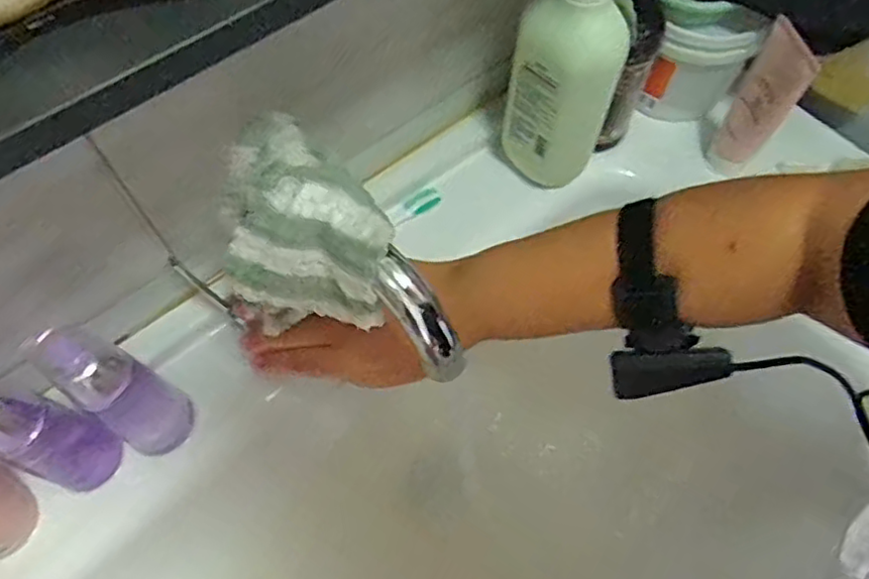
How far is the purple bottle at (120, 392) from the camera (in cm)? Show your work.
Edge pixels: (42, 332), (185, 442)
Physical size ≈ 12.2 cm
Size in pixels = √((185 − 42)² + (442 − 332)²) = 180 px
Focal length ≈ 660 px
Depth = focal length × physical size ÷ size in pixels = 660 × 12.2 ÷ 180 = 44.7 cm
